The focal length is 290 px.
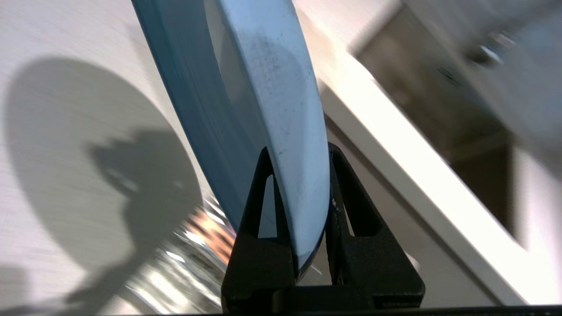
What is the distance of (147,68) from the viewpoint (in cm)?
31.6

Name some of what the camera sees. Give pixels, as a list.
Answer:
- shallow light-blue oval plate [259, 110]

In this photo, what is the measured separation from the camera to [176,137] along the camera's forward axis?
0.303 m
